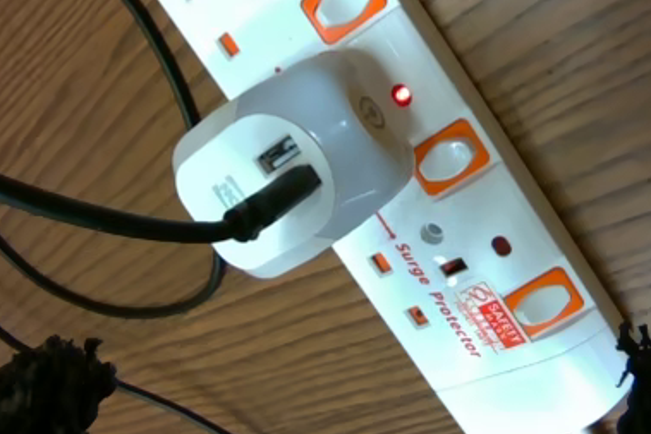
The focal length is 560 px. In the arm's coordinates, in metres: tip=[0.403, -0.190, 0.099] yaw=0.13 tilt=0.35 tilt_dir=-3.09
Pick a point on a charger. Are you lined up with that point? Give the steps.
Charger: at (263, 203)
Where the gripper would land: (463, 186)
Offset right in the image ≈ -0.036 m
Offset up in the image ≈ 0.013 m, after correcting for the viewing angle (in raw pixels, the point is below the landing spot)
Image right, in the arm's axes = (cos(yaw), sin(yaw)) = (cos(0.13), sin(0.13)) = (0.992, 0.130)
Image up, in the arm's axes = (-sin(yaw), cos(yaw)) = (-0.130, 0.992)
Move = offset right * image right + offset up * image up = -0.036 * (0.992, 0.130) + 0.013 * (-0.130, 0.992) = (-0.037, 0.008) m
New position = tip + move = (0.403, -0.190) + (-0.037, 0.008) = (0.366, -0.182) m
Distance to move = sqrt((-0.037)^2 + 0.008^2) = 0.038 m
Lined up (within 0.02 m)? 0.038 >= 0.02, so no
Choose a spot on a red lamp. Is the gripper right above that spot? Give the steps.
Red lamp: at (401, 93)
Where the gripper would land: (463, 186)
Offset right in the image ≈ -0.020 m
Offset up in the image ≈ 0.026 m
Image right, in the arm's axes = (cos(yaw), sin(yaw)) = (cos(0.13), sin(0.13)) = (0.992, 0.130)
Image up, in the arm's axes = (-sin(yaw), cos(yaw)) = (-0.130, 0.992)
Move = offset right * image right + offset up * image up = -0.020 * (0.992, 0.130) + 0.026 * (-0.130, 0.992) = (-0.023, 0.023) m
New position = tip + move = (0.403, -0.190) + (-0.023, 0.023) = (0.380, -0.167) m
Distance to move = sqrt((-0.023)^2 + 0.023^2) = 0.033 m
Lined up (within 0.02 m)? 0.033 >= 0.02, so no
